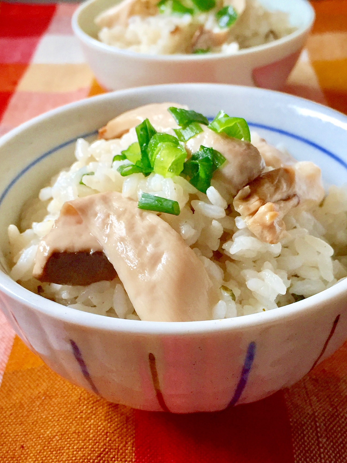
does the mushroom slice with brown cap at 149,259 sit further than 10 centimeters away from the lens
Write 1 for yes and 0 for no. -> 1
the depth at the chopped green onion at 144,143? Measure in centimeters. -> 22.3 centimeters
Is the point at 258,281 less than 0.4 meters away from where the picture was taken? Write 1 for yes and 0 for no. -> 1
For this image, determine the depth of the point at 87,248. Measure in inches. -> 7.9 inches
